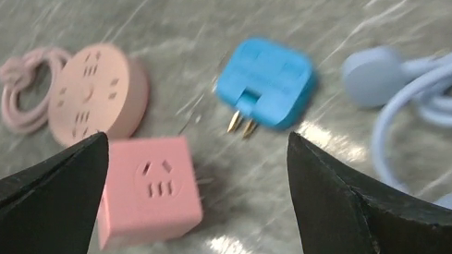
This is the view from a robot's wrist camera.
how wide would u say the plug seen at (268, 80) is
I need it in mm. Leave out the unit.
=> 68
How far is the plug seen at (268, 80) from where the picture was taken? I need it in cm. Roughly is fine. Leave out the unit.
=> 26
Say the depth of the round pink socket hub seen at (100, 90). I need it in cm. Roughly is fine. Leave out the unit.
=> 32
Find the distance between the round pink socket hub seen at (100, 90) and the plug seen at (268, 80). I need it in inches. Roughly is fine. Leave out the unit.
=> 6
